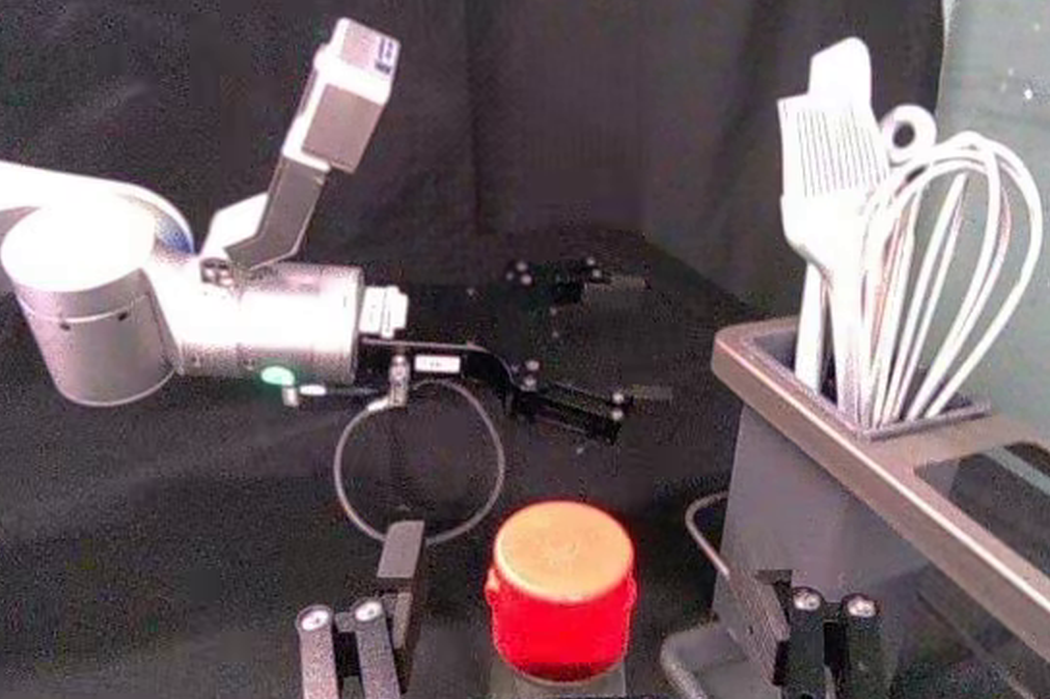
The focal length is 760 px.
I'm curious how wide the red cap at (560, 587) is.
30 mm
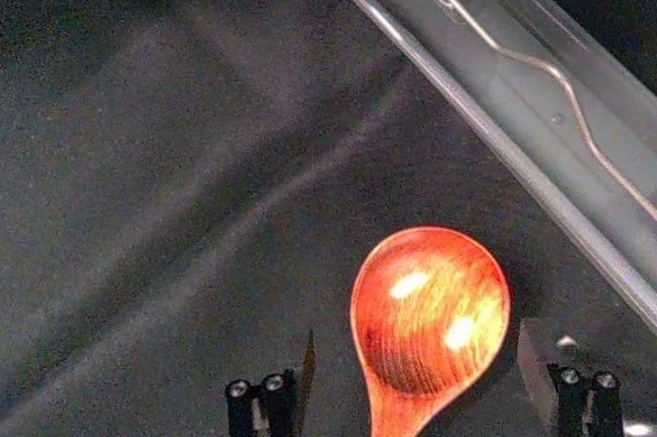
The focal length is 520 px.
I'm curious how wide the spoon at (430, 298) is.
61 mm
